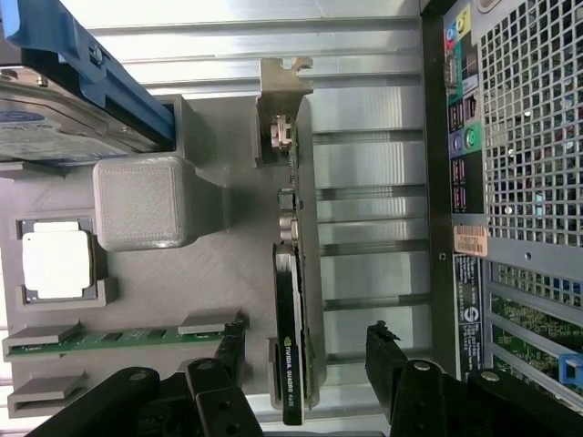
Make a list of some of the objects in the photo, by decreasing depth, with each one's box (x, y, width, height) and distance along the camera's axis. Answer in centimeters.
green RAM stick: [6, 327, 216, 33]; 22.9 cm
metal desktop computer case: [422, 0, 161, 411]; 18.0 cm
hard drive: [0, 0, 175, 167]; 11.8 cm

